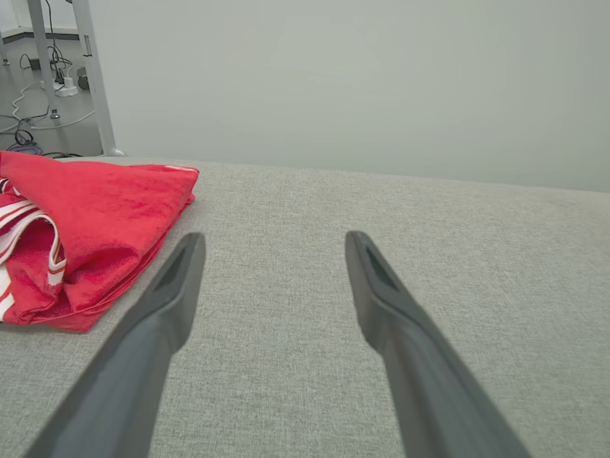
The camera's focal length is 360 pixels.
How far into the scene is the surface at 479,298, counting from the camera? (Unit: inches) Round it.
12 inches
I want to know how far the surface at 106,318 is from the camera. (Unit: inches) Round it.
9 inches
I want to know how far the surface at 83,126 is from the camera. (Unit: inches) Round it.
53 inches
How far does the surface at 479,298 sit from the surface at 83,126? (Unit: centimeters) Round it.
155 centimeters
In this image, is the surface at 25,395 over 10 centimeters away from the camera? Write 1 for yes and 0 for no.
1
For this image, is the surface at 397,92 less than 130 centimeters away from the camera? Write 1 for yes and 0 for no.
1
